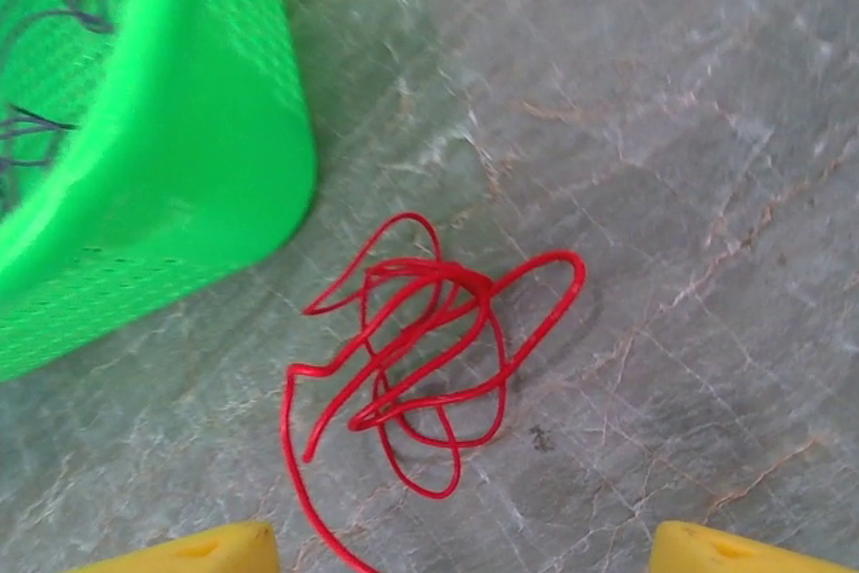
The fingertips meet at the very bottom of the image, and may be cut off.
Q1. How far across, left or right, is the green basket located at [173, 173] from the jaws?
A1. Probably 6.9 centimeters to the left.

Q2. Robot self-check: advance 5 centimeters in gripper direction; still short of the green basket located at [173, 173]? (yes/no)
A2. Yes.

